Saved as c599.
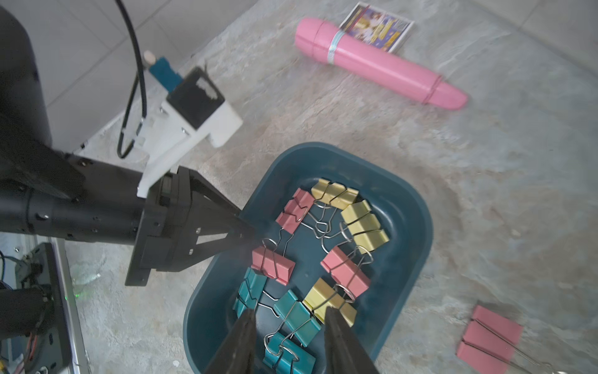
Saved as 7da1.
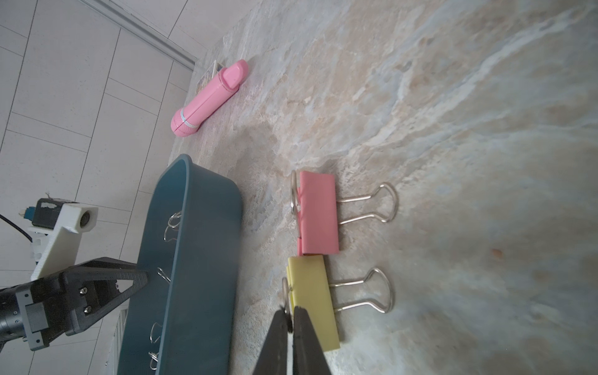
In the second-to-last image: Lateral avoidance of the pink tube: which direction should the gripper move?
left
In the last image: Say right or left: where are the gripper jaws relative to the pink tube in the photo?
right
